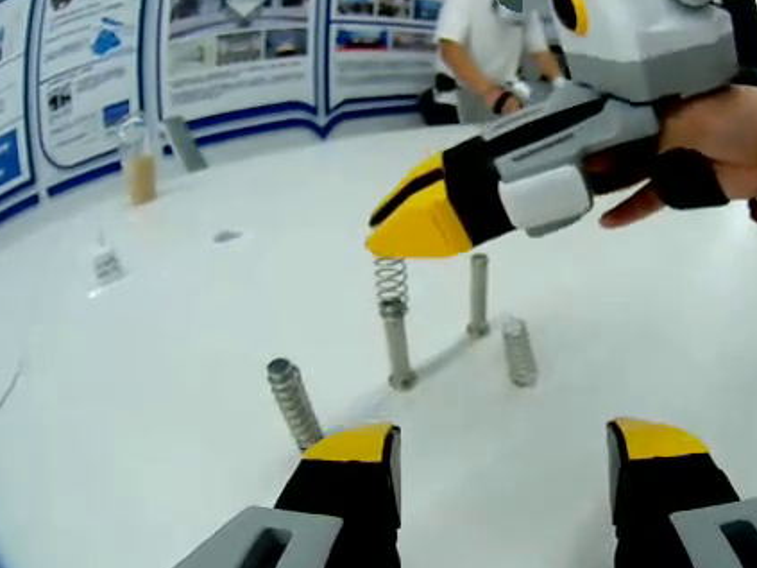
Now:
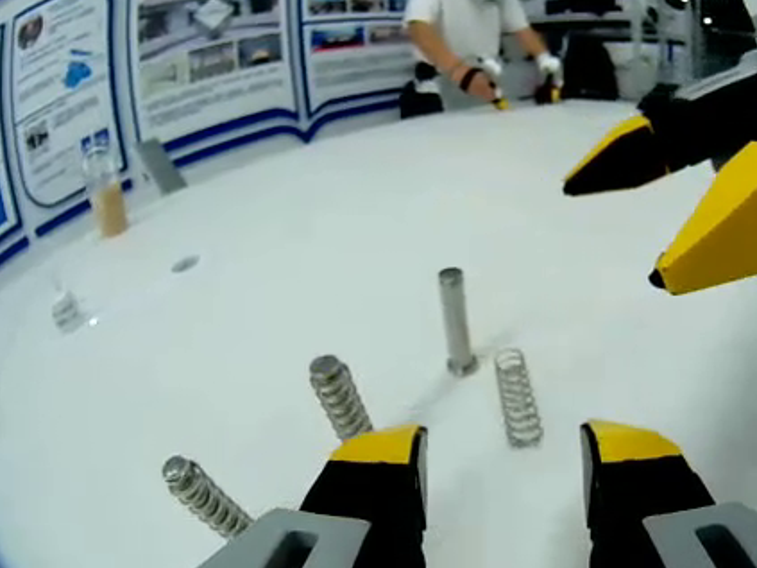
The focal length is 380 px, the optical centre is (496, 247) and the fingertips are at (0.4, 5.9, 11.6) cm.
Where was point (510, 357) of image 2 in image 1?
[515, 327]
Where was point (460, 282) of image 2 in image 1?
[486, 264]
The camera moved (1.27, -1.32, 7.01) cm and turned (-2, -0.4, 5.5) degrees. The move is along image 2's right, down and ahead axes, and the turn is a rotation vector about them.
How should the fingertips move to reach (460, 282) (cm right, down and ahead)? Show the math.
Same point in image 1: (486, 264)
Lens distortion: small
Without the rotation = (486, 264) rotated by (2, 0.4, -5.5) degrees = (490, 251)
Shift in y = 251 - 282 = -31 px
Pixels from centre = 251 - 247 = 4 px
Depth = (focal length * move down - pixels from centre * move ahead) / shift = (380 * (-1.32) - 4 * 7.01) / (-31) = (-501.6 - 28.04) / (-31) = -529.64 / (-31) = 17.1 cm
Right of the camera = (x - centre x) * depth / focal length = (460 - 496) * 17.1 / 380 = -1.6 cm
Down from the camera = (y - centre y) * depth / focal length = (282 - 247) * 17.1 / 380 = 1.6 cm
Offset = (right, down, depth) - fingertips = (-1.6, 1.6, 17.1) - (0.4, 5.9, 11.6) = (-2.0, -4.3, 5.5) cm
Is that point where the fingertips would close? no
